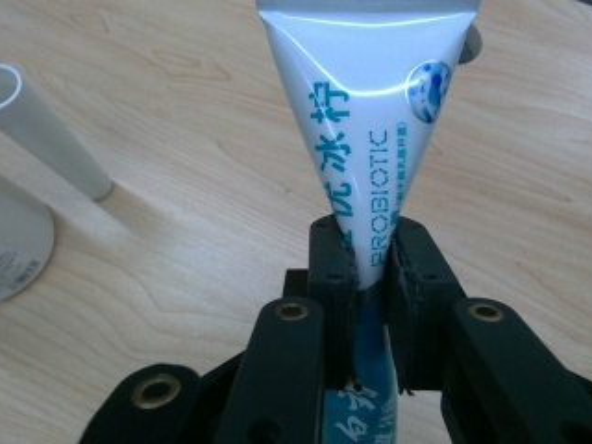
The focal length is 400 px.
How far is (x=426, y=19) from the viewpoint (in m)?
0.068

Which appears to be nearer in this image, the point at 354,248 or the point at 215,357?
the point at 354,248

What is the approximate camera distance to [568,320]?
0.227m

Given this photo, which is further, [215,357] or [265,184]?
[265,184]

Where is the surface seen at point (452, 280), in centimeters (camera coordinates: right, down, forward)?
(3.0, 1.1, 7.4)

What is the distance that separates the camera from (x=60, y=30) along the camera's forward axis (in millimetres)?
303

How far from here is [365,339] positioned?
0.094 meters

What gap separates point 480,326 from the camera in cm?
6.4

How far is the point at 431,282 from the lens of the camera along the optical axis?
7.3 cm

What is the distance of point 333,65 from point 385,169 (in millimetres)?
22

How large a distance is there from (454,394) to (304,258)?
0.175 metres

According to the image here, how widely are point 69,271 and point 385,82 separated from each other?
9.20 inches

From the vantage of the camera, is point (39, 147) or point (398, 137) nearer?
point (398, 137)

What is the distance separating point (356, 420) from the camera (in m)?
0.099

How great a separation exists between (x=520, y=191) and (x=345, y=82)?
229 millimetres

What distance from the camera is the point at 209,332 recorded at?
231 millimetres

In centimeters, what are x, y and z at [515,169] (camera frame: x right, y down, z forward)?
(14.7, -3.5, 25.8)

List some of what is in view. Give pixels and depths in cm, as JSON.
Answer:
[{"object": "white toothpaste tube", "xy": [372, 130], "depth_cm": 7.4}]
